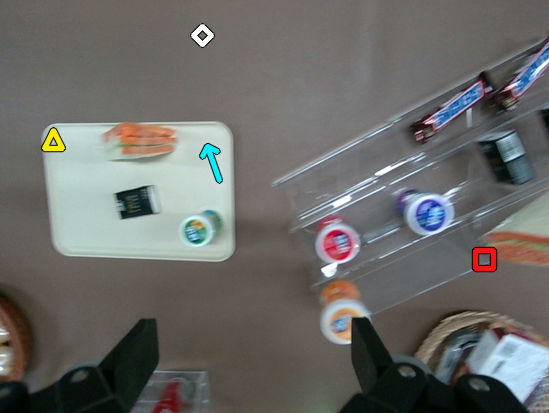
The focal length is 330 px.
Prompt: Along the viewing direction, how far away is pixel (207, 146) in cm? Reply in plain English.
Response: About 63 centimetres from the camera.

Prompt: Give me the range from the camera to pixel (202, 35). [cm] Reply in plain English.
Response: Looks like 60 centimetres.

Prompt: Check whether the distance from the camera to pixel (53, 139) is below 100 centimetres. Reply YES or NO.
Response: YES

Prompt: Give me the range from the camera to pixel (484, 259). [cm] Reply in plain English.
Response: About 60 centimetres.

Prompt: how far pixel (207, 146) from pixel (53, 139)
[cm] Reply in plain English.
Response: Around 32 centimetres.

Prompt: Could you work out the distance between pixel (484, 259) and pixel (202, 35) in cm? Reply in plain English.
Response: They're about 66 centimetres apart.

